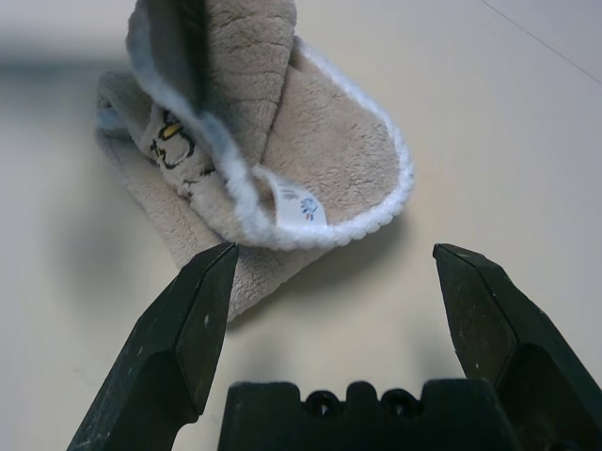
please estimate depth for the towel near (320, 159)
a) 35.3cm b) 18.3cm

b)

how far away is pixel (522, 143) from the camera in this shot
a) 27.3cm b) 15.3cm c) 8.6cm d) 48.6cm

a)

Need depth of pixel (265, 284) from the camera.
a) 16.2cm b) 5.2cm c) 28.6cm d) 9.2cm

a)

